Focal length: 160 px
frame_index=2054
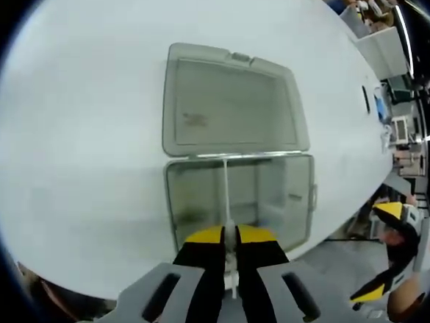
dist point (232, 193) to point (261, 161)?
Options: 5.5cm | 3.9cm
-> 5.5cm
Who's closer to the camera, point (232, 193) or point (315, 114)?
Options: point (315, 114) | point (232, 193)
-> point (232, 193)
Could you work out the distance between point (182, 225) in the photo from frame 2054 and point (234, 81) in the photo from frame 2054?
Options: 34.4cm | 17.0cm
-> 17.0cm
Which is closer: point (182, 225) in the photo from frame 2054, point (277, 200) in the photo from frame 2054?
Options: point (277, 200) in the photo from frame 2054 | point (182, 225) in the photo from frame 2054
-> point (182, 225) in the photo from frame 2054
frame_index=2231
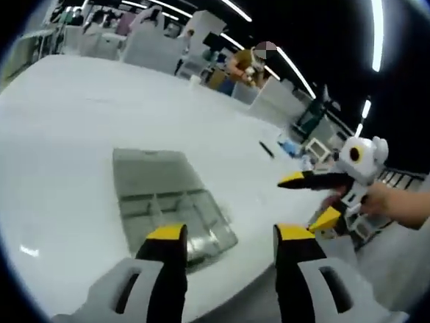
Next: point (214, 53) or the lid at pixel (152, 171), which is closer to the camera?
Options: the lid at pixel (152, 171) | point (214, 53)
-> the lid at pixel (152, 171)
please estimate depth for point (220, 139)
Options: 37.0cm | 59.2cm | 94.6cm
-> 59.2cm
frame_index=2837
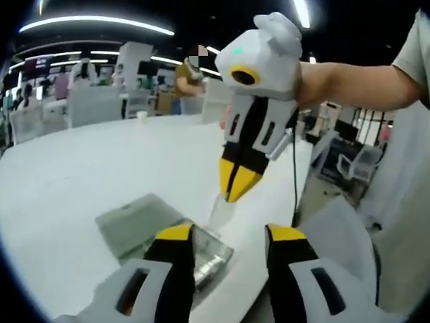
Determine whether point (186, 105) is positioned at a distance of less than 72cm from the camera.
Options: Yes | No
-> No
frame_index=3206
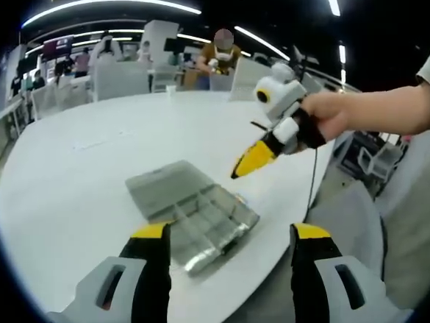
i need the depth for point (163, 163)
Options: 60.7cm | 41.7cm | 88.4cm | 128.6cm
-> 41.7cm
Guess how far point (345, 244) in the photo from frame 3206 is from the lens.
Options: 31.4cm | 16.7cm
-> 16.7cm
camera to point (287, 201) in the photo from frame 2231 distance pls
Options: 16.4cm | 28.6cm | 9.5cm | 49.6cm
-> 49.6cm
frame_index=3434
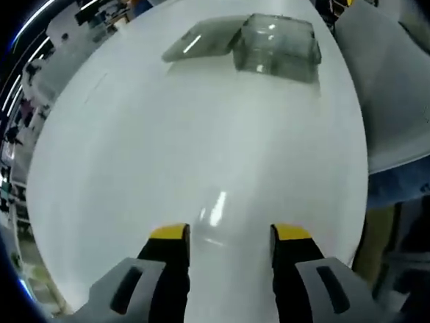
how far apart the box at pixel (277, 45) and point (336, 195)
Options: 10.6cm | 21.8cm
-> 21.8cm
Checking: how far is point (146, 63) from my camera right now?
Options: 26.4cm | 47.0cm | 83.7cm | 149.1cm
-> 26.4cm
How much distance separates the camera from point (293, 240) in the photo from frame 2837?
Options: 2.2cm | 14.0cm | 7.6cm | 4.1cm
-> 7.6cm
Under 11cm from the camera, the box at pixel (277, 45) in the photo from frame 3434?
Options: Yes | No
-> No
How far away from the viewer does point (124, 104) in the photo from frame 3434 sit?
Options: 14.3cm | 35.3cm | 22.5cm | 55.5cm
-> 22.5cm
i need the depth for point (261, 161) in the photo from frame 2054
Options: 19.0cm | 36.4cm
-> 19.0cm
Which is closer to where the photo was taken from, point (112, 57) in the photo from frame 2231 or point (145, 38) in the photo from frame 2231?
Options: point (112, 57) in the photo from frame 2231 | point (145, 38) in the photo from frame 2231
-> point (145, 38) in the photo from frame 2231
